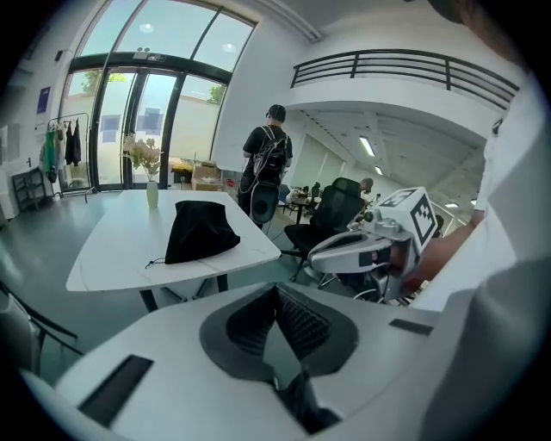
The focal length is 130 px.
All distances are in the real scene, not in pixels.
Q: distance between the point at (304, 251) and the point at (325, 257)? Round it.
4 feet
How far off is the point at (304, 251) from whoever took this picture? Round it.
4 feet
Which has the larger depth value, the point at (353, 158) or the point at (325, 257)?
the point at (353, 158)
Give me the depth of the point at (275, 243). Round it.
6 feet
Is the point at (163, 255) more in the foreground than the point at (176, 167)?
yes
Please determine how far apart the point at (176, 167) and the point at (275, 243) are. Round it.
8 feet
Is the gap between the camera and the point at (239, 263) smaller than 2.3 feet?
yes
